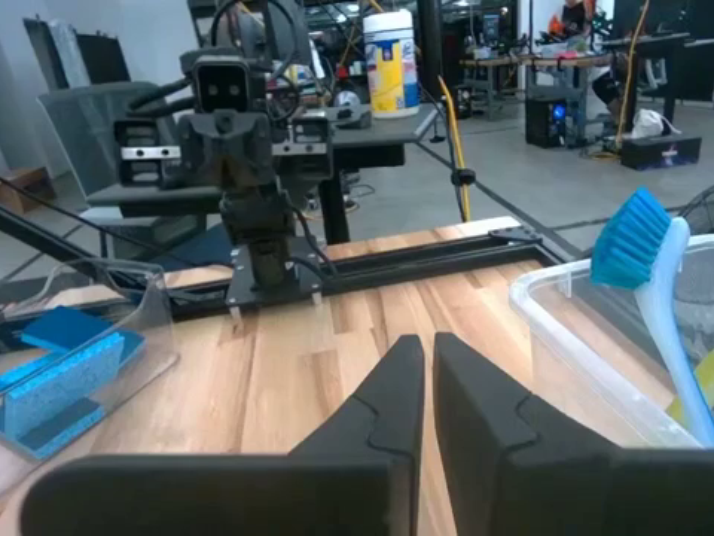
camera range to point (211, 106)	0.4 m.
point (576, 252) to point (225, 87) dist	2.5 m.
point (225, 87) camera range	0.4 m.
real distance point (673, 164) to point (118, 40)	5.5 m.
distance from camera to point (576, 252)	2.6 m.
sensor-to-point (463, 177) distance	1.2 m.
